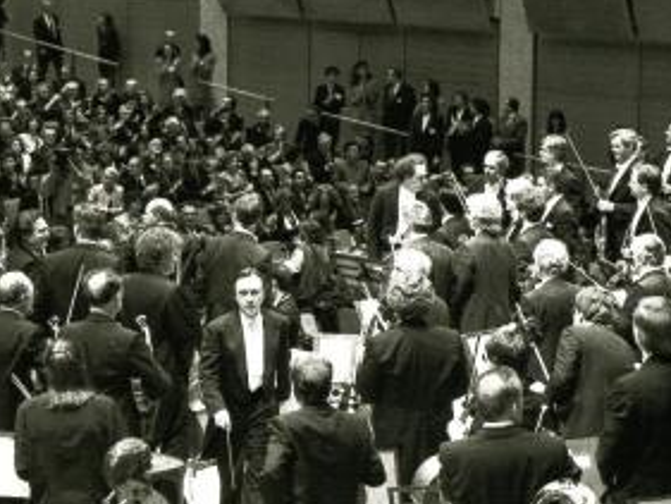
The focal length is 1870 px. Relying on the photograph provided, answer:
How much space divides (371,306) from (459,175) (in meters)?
8.90

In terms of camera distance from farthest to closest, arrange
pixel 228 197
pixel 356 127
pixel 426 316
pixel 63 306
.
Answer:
1. pixel 356 127
2. pixel 228 197
3. pixel 63 306
4. pixel 426 316

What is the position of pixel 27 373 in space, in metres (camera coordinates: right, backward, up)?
(-1.70, -10.27, -0.67)

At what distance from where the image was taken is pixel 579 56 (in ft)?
84.0

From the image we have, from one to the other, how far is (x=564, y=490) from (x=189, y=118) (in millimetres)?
17281

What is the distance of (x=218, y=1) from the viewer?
98.3 feet

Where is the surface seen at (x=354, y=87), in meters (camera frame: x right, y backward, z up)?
(0.27, -27.03, 2.37)

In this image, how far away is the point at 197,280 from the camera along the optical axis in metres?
12.9

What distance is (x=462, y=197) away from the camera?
14509 millimetres

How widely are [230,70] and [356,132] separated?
406 centimetres

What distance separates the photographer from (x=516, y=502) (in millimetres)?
7705

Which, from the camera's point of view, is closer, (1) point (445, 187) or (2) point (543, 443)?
(2) point (543, 443)

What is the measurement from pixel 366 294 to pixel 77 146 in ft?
23.5

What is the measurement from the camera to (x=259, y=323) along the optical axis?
10.5 meters

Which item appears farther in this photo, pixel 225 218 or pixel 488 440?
pixel 225 218

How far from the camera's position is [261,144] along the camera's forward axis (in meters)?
23.1

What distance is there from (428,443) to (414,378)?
37 cm

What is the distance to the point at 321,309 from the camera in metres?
14.1

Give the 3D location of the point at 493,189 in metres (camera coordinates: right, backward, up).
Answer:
(1.25, -15.05, 0.49)

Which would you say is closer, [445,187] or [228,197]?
[445,187]

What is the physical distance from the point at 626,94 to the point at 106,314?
16.4m

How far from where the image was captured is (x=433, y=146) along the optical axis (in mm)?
24087

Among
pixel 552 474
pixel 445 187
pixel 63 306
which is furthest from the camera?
pixel 445 187
